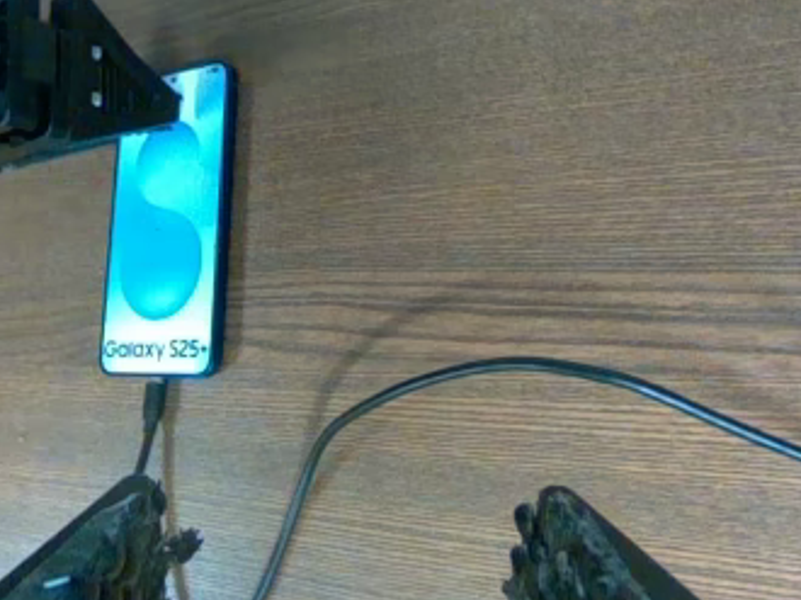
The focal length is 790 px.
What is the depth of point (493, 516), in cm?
30.4
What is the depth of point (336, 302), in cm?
35.4
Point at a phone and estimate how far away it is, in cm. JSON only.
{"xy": [161, 326], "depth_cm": 38.8}
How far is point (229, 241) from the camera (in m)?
0.388
